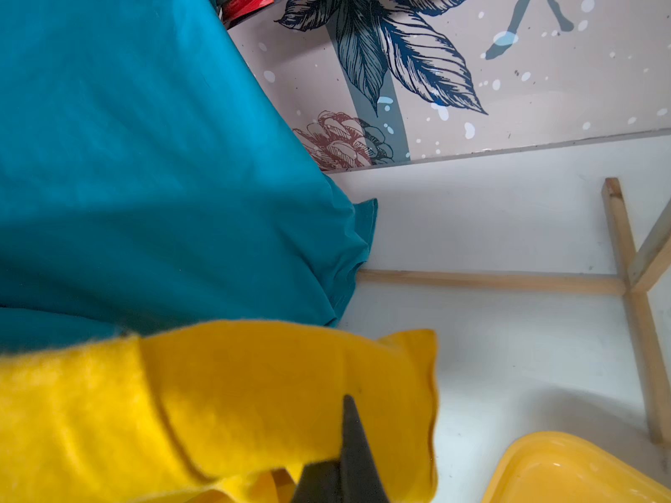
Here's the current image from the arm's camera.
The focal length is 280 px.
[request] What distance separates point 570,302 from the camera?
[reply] 12.7 inches
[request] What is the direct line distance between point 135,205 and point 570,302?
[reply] 18.7 inches
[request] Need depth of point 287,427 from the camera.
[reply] 3.2 inches
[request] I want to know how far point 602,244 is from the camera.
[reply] 13.3 inches
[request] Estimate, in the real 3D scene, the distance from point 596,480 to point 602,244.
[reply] 9.3 inches
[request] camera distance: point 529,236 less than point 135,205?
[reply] Nope
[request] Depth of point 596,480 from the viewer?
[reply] 9.5 inches
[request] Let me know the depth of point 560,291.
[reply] 13.1 inches
